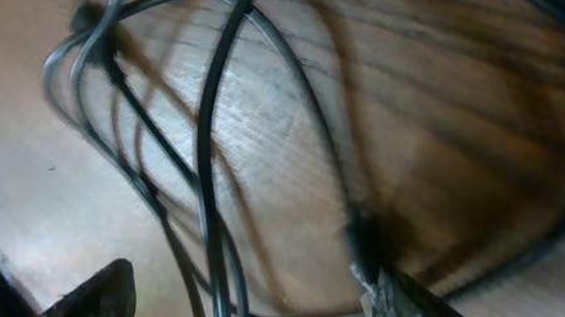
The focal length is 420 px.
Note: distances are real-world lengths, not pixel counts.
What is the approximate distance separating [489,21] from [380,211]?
5.0cm

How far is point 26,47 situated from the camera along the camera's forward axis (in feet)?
0.651

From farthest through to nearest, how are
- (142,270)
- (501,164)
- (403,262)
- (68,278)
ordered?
(68,278) → (142,270) → (403,262) → (501,164)

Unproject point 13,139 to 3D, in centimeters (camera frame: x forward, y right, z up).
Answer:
(25.3, -17.2, 1.2)

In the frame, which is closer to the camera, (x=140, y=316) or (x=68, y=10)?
(x=68, y=10)

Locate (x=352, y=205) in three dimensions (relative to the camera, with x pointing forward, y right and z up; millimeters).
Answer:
(110, 18, -12)

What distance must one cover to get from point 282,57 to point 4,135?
0.240 metres

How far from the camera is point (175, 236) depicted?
0.555ft

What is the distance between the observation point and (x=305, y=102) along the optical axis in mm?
108

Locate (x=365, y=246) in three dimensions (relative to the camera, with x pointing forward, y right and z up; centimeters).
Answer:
(11.2, 2.2, -2.3)

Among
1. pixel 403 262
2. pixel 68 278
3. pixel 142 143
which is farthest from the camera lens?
pixel 68 278

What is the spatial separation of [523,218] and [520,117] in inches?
0.82

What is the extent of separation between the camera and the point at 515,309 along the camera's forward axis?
0.094 m

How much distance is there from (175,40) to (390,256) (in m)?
0.091

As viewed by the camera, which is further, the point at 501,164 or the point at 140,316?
the point at 140,316

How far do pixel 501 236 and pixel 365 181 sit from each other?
31 millimetres

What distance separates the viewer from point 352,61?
0.096m

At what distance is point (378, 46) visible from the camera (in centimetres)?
9.1

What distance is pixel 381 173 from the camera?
102 mm

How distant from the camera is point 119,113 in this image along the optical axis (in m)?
0.165

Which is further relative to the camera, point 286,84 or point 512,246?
point 286,84

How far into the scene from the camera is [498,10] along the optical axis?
7.5 cm

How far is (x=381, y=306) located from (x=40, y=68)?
0.191 metres
